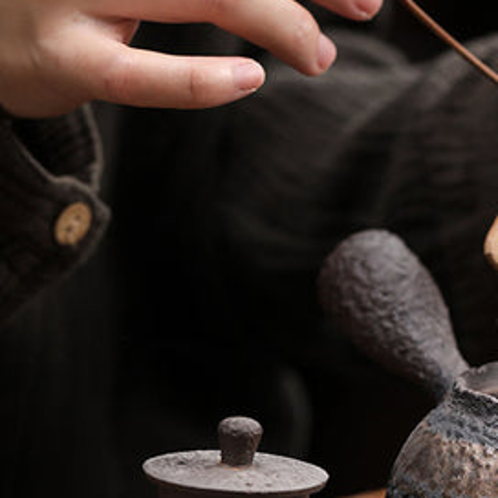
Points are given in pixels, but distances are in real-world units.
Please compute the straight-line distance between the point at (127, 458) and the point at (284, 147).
16.1 cm

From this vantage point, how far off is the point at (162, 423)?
90.3 cm

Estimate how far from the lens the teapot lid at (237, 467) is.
54.8 cm

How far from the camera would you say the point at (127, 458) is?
89.8 cm

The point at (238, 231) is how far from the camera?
89.5 cm

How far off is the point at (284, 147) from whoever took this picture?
89.6 cm

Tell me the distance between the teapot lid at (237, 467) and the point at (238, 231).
35.8 cm

